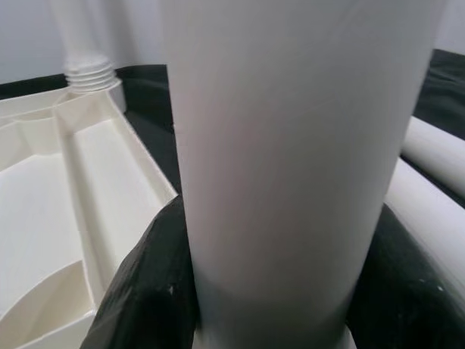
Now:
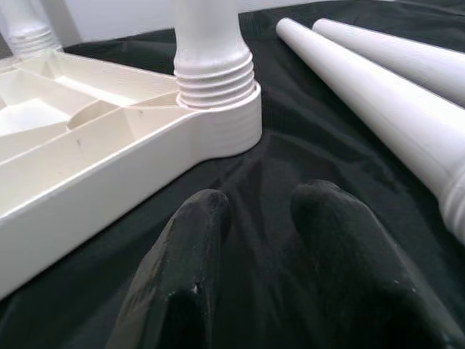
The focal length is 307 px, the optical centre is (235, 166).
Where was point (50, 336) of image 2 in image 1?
out of view
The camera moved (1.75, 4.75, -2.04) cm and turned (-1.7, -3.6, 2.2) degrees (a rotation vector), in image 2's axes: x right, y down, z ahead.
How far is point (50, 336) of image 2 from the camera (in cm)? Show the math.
Match in image 1: out of view, so can't triangulate
Depth by eye ≈ 11.9 cm
